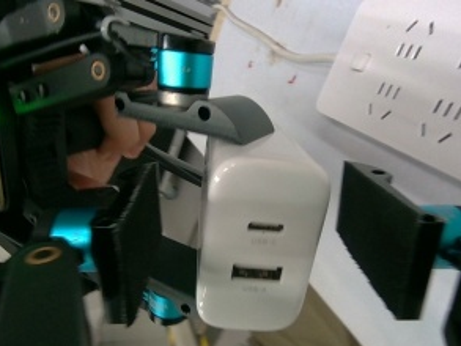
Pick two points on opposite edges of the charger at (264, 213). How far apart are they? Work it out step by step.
True size ~ 4.3 cm
Edge pixels: (258, 330), (269, 133)
Size in the image = sqrt((269 - 258)**2 + (330 - 133)**2) = 197 px
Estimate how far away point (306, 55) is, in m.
0.33
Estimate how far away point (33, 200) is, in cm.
11.6
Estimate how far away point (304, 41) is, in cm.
34.1
